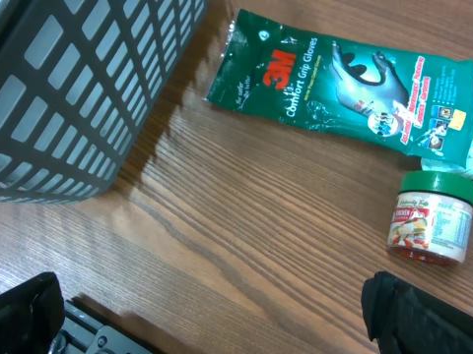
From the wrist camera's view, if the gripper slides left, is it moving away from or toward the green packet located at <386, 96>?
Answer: away from
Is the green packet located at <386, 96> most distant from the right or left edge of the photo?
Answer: left
